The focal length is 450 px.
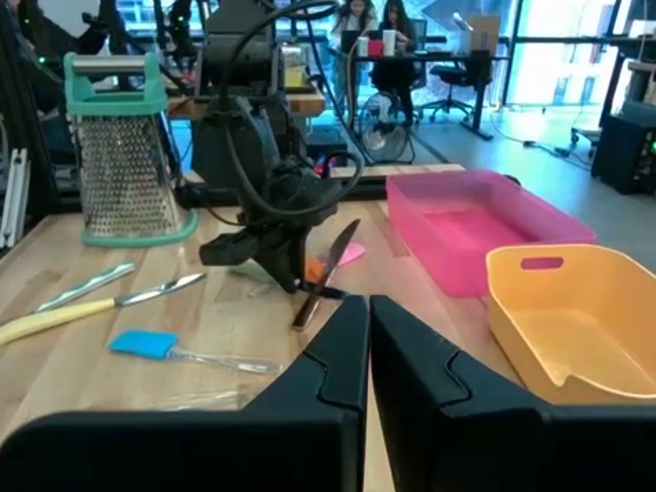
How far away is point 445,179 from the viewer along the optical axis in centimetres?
71.0

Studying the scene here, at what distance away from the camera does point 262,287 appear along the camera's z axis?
0.530 metres

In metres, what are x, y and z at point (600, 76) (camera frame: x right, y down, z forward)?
(2.805, -1.745, 4.539)

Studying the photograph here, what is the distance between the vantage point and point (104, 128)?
565 mm

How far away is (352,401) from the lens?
0.060 meters

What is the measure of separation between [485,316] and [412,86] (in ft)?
11.709

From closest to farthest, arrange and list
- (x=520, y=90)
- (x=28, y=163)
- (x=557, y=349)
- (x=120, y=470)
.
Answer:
(x=120, y=470) → (x=557, y=349) → (x=28, y=163) → (x=520, y=90)

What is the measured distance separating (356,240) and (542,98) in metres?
4.907

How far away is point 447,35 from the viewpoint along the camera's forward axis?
397.9 centimetres

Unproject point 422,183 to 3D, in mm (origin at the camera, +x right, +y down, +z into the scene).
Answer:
(149, -98, 705)

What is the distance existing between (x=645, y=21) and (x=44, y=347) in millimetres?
4284

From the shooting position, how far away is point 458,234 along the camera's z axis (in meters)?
0.653

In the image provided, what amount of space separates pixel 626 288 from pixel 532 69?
4911 mm

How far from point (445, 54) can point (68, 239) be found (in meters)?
3.587

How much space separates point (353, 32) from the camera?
3608 mm

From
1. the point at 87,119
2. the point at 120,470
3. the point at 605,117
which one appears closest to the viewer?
the point at 120,470

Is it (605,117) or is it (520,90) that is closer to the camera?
(605,117)

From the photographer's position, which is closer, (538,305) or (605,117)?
(538,305)

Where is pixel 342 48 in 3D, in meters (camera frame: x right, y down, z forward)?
(0.120, -1.605, 3.634)

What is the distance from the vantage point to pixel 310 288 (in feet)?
1.702

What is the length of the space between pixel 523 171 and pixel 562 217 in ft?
10.791

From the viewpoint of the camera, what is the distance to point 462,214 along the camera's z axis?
71.9cm

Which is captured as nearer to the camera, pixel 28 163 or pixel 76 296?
pixel 76 296
